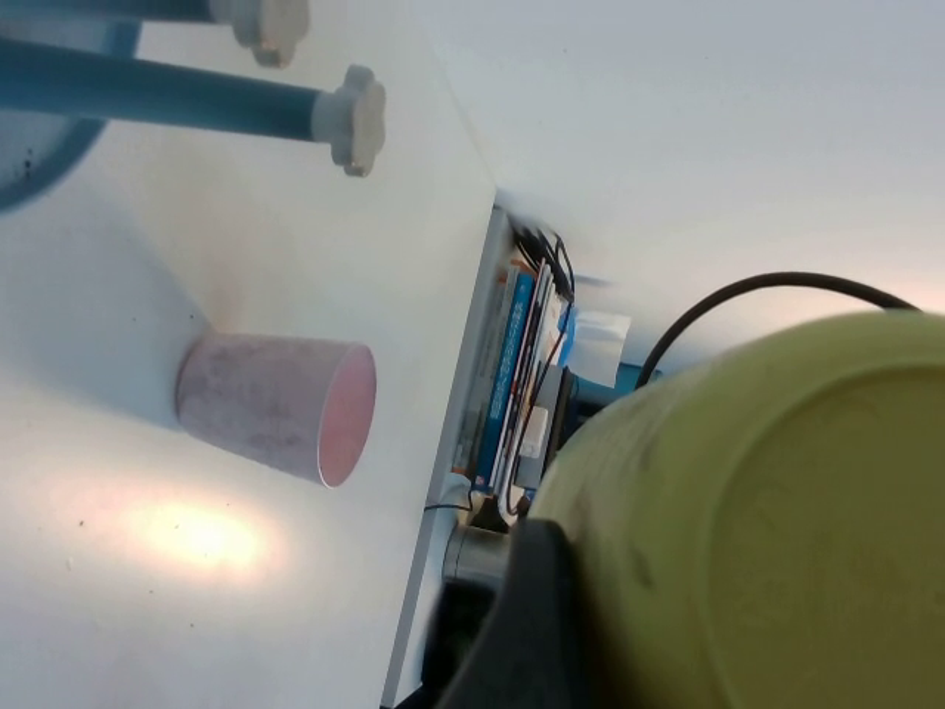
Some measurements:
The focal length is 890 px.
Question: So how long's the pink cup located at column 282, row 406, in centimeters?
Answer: 10.8 centimeters

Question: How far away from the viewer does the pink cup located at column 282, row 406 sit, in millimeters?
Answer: 437 millimeters

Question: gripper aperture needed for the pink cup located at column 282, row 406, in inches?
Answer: 2.6 inches

